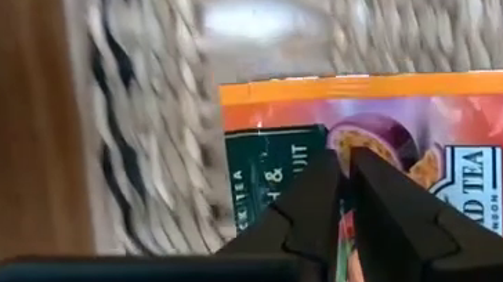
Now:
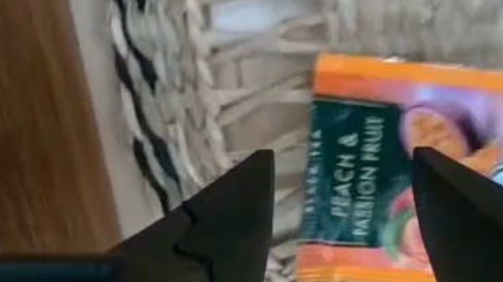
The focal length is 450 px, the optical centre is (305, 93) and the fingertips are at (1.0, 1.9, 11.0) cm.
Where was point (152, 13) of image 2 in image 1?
[137, 4]
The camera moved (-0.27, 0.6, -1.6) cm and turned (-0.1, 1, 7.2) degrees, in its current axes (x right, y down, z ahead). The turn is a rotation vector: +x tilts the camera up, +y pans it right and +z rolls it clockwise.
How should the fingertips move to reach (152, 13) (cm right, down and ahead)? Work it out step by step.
Same point in image 1: (137, 4)
Lens distortion: small
Corrected for the turn = (137, 4) rotated by (0.1, -1, -7.2) degrees = (118, 25)
Parallax in x = 118 − 152 = -34 px
Pixels from centre = 118 − 305 = -187 px
Depth = (focal length × move right − pixels from centre × move ahead) ÷ parallax = (450 × (-0.27) − (-187) × (-1.6)) ÷ (-34) = (-121.5 − 299.2) ÷ (-34) = -420.7 ÷ (-34) = 12.4 cm
Right of the camera = (x − centre x) × depth ÷ focal length = (152 − 305) × 12.4 ÷ 450 = -4.2 cm
Down from the camera = (y − centre y) × depth ÷ focal length = (13 − 93) × 12.4 ÷ 450 = -2.2 cm
From the fingertips = (right, down, depth) − fingertips = (-4.2, -2.2, 12.4) − (1.0, 1.9, 11.0) = (-5.2, -4.1, 1.4) cm
Would closing now pinch that exact spot? no
